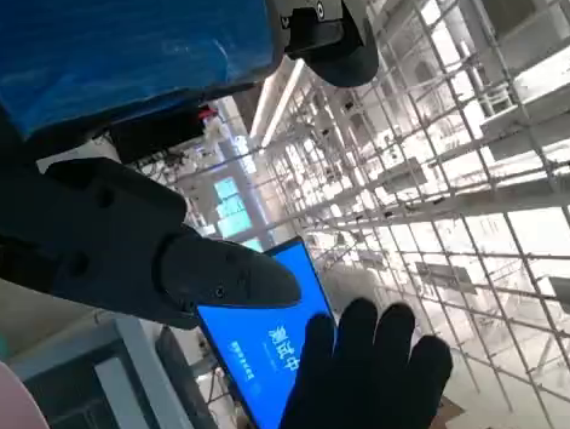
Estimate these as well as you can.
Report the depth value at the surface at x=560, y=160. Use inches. 115.9
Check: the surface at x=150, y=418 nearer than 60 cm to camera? Nope
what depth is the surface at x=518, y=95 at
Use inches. 118.9
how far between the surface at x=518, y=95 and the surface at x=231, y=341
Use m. 2.646
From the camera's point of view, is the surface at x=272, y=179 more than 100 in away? Yep
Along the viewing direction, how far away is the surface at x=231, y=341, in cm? 125.7
